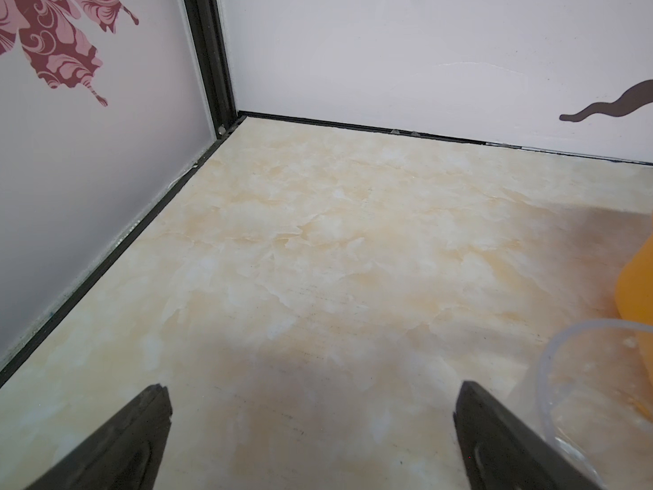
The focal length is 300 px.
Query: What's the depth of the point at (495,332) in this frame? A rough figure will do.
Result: About 22 centimetres
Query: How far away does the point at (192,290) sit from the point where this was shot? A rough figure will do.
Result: About 23 centimetres
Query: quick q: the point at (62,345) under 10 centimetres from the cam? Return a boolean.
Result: False
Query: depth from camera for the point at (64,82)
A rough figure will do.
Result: About 24 centimetres
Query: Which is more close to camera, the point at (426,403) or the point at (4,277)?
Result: The point at (426,403)
